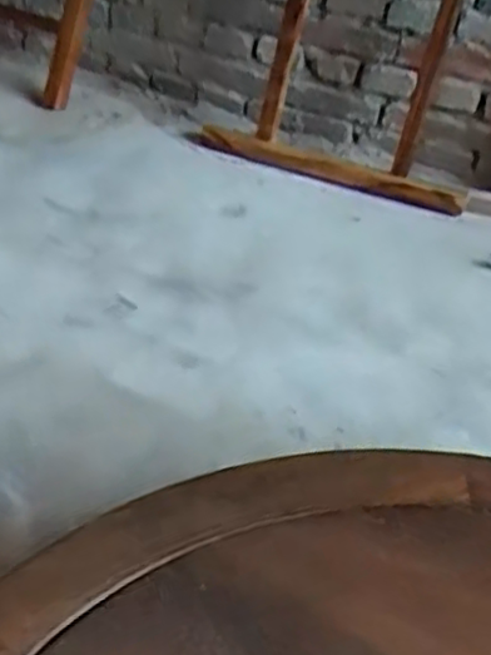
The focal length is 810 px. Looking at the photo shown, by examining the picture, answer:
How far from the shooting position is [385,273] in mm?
1313

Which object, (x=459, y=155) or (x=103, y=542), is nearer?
(x=103, y=542)

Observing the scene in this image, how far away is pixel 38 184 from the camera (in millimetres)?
1470

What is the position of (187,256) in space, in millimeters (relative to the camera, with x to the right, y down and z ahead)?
(-93, -113, 1281)

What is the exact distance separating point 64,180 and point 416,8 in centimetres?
71.2

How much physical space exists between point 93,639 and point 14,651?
0.047 m

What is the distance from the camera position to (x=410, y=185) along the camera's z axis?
58.49 inches

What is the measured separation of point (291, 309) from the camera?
1196 mm

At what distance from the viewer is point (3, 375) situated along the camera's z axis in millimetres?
1046

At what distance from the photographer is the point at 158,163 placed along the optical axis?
1555mm

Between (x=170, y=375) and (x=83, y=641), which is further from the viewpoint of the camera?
(x=170, y=375)

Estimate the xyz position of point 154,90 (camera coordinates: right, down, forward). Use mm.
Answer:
(-202, -527, 1791)

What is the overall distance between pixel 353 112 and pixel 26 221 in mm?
721

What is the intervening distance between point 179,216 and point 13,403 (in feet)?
1.649

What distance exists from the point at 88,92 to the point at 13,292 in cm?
77.9

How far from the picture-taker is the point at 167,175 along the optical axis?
4.892 feet

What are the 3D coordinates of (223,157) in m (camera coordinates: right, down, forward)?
(-0.043, -0.331, 1.578)

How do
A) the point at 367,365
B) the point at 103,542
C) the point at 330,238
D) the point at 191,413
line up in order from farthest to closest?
the point at 330,238 > the point at 367,365 > the point at 191,413 > the point at 103,542

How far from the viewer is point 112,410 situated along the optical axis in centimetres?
102.5

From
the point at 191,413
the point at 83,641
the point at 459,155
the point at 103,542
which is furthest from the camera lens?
the point at 459,155

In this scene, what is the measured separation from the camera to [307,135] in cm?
167.4

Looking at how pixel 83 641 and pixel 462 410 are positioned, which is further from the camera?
pixel 462 410

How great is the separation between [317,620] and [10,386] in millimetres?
628
